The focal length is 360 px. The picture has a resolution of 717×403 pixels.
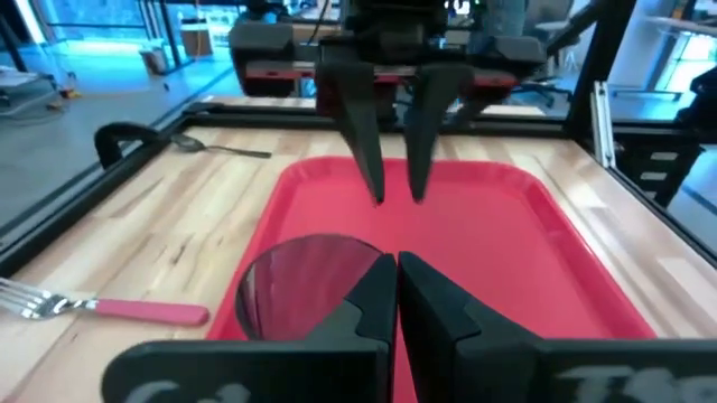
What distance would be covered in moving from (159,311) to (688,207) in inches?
103.41

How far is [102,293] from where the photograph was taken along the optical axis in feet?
1.109

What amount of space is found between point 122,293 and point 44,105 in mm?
3741

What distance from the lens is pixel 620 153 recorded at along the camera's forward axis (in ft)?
2.209

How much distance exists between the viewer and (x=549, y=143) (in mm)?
661

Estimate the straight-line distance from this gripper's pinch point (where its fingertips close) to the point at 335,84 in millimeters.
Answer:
128

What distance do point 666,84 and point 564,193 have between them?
4219mm

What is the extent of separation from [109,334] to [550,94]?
3.836m

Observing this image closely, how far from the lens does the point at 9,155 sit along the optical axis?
233.7 cm

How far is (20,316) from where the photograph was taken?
314mm

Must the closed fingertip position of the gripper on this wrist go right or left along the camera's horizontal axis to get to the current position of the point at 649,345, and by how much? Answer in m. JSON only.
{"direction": "right", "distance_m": 0.018}

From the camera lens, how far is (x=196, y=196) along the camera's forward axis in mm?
482

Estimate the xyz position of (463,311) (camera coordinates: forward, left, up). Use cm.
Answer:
(6.8, -1.9, -2.0)

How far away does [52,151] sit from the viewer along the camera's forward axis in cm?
238.7

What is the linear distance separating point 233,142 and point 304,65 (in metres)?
0.466

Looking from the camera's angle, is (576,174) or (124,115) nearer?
(576,174)

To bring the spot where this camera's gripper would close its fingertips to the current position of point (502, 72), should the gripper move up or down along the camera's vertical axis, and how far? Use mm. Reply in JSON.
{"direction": "up", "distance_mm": 103}

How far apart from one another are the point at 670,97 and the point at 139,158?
459.7cm

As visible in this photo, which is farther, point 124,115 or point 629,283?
point 124,115

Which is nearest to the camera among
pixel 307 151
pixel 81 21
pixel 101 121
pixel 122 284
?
pixel 122 284

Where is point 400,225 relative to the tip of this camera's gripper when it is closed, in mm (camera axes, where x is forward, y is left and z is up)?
(329, -36, -5)

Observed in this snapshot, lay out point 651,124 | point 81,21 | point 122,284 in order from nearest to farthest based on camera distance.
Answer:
point 122,284, point 651,124, point 81,21

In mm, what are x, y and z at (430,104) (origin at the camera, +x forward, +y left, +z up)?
(214, -40, 59)

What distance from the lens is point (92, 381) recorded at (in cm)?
26.7

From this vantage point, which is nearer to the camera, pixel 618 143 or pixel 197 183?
pixel 197 183

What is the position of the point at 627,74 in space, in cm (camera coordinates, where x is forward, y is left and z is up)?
(356.0, -263.7, 130.2)

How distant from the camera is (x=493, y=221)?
45.3cm
